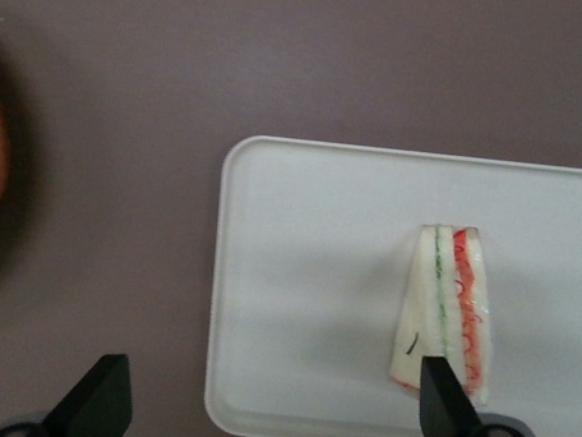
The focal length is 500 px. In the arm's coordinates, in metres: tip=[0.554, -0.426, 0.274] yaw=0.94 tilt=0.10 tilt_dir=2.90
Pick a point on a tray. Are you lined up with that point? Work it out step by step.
Tray: pixel (314, 274)
Spot straight below the gripper: (312, 241)
Gap right in the picture ≈ 0.002 m
Gap up in the picture ≈ -0.028 m
Picture right, in the arm's axes = (cos(yaw), sin(yaw)) = (cos(0.94), sin(0.94)) = (0.590, 0.808)
Picture up, in the arm's axes = (-sin(yaw), cos(yaw)) = (-0.808, 0.590)
Move = gap right × picture right + gap up × picture up = 0.002 × (0.590, 0.808) + (-0.028) × (-0.808, 0.590) = (0.024, -0.015) m
Target = tip + move = (0.554, -0.426) + (0.024, -0.015) = (0.578, -0.441) m
Distance to move = √(0.024² + (-0.015)²) = 0.028 m
Lined up (within 0.02 m)? 0.028 ≥ 0.02, so no
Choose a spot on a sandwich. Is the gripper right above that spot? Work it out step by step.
Sandwich: pixel (447, 306)
Spot straight below the gripper: (312, 241)
Gap right in the picture ≈ 0.105 m
Gap up in the picture ≈ -0.042 m
Picture right, in the arm's axes = (cos(yaw), sin(yaw)) = (cos(0.94), sin(0.94)) = (0.590, 0.808)
Picture up, in the arm's axes = (-sin(yaw), cos(yaw)) = (-0.808, 0.590)
Move = gap right × picture right + gap up × picture up = 0.105 × (0.590, 0.808) + (-0.042) × (-0.808, 0.590) = (0.096, 0.060) m
Target = tip + move = (0.554, -0.426) + (0.096, 0.060) = (0.650, -0.366) m
Distance to move = √(0.096² + 0.060²) = 0.113 m
Lined up (within 0.02 m)? 0.113 ≥ 0.02, so no
